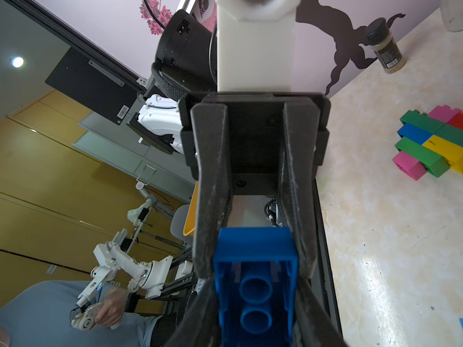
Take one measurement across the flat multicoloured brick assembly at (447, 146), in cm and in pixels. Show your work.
Actual size ≈ 9.1 cm
Edges: (442, 106), (451, 168)
Size in the image = √((451 - 442)² + (168 - 106)²) = 63 px
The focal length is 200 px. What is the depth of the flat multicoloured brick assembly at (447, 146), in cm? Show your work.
Distance = focal length × actual size / size in the image = 200 × 9.1 / 63 = 28.9 cm
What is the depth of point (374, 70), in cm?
50.7
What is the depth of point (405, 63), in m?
0.44
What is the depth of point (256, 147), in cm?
13.6
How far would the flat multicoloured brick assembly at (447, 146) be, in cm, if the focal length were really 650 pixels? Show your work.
Distance = focal length × actual size / size in the image = 650 × 9.1 / 63 = 93.9 cm
